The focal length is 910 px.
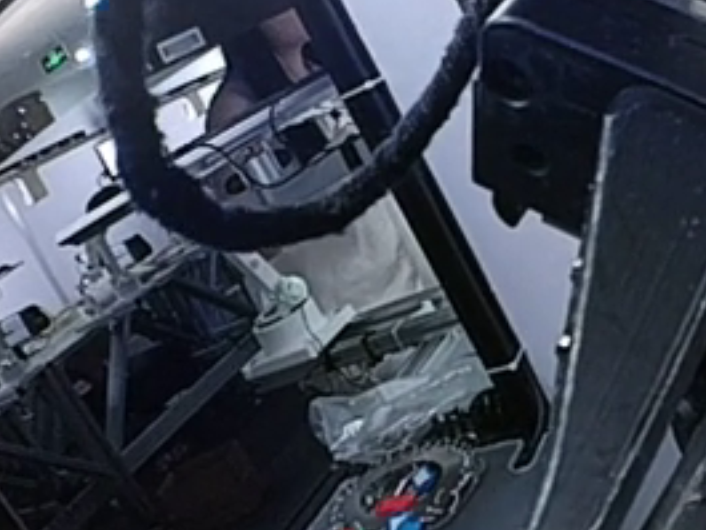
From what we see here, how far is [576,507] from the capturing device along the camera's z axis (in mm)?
92

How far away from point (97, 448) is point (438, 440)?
2.785 m

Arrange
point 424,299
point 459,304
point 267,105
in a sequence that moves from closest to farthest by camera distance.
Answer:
point 459,304
point 267,105
point 424,299

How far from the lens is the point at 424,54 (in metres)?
0.746

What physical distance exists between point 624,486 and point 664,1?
6.6 cm

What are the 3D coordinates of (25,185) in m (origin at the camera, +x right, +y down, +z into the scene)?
(-1.441, -0.355, 3.840)

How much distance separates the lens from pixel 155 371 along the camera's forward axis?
13.307 feet

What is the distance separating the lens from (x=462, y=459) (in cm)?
85.1

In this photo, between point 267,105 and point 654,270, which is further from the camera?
point 267,105

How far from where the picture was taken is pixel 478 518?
750 mm

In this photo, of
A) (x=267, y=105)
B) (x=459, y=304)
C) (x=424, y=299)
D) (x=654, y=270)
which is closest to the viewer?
(x=654, y=270)

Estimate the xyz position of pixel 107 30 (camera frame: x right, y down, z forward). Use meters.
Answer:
(-0.028, -0.027, 0.100)

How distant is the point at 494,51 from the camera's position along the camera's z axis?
0.397ft

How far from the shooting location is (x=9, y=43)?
16.492ft

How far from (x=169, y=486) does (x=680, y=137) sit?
11.417 ft

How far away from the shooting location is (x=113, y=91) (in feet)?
0.348

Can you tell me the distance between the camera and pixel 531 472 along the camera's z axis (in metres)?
0.774

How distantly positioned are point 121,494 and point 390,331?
2399 millimetres

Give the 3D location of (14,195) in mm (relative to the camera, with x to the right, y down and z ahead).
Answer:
(-1471, -306, 3788)

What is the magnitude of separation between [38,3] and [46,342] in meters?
2.245

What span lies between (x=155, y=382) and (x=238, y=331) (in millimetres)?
438

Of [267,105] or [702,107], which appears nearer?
[702,107]

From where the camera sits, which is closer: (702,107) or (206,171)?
(702,107)
